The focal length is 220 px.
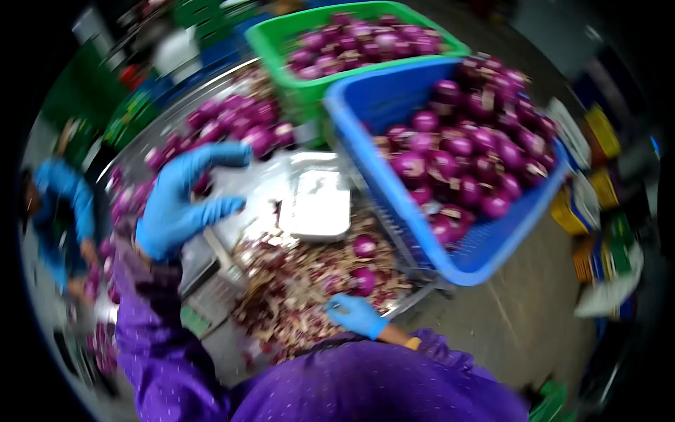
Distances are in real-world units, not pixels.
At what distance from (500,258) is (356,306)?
0.277 metres

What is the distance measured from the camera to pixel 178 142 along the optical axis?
563 millimetres

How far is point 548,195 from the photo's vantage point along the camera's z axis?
0.343 metres

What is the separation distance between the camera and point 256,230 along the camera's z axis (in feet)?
1.906

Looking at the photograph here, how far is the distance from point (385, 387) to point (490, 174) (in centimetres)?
52.4

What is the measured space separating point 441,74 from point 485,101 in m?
0.143

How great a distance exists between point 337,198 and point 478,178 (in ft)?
1.192

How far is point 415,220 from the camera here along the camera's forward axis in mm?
293

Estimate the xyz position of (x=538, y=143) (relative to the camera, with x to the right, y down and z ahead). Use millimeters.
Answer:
(518, -173, 392)

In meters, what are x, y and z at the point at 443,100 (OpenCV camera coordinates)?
(0.271, -0.298, 0.512)

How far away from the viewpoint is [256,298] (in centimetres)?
48.7

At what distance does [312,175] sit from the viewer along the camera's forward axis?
50.0 cm

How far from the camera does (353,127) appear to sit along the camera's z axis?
1.106 ft

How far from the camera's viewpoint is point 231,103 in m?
0.612

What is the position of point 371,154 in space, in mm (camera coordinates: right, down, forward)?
(39, -82, 327)

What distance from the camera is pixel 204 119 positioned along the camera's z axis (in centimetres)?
61.6

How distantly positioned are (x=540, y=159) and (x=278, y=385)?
744 mm
